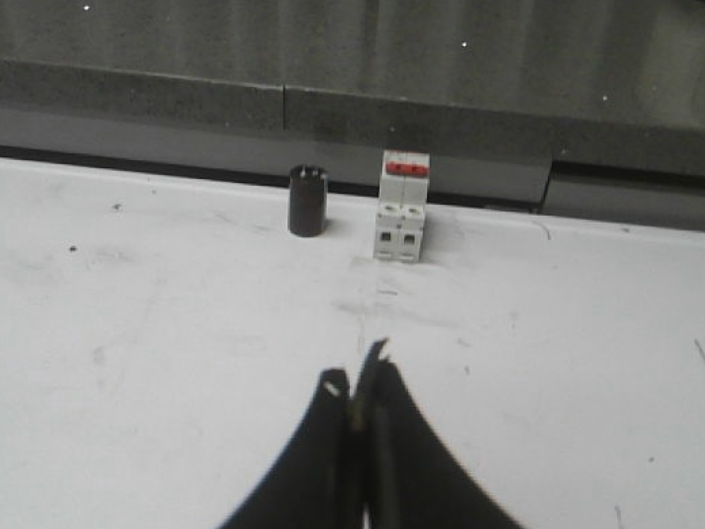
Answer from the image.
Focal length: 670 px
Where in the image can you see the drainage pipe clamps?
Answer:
Not in the image.
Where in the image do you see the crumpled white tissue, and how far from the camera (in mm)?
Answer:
Not in frame.
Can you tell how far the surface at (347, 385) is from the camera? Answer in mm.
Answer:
About 110 millimeters.
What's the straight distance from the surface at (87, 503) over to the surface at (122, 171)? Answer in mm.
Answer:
About 350 millimeters.
